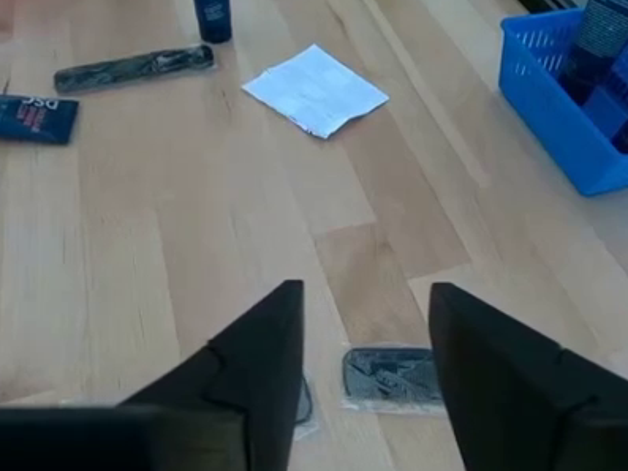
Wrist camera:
camera range to point 337,193: 356 mm
sensor-to-point 396,245 distance: 334 mm
camera range to point 127,26: 456 mm
measured depth of point 89,97: 401 mm
3D distance between point 396,245 and point 209,294: 122 mm
point 611,65 depth estimate: 378 mm
farther from viewpoint point 209,294 vs point 239,131: point 239,131
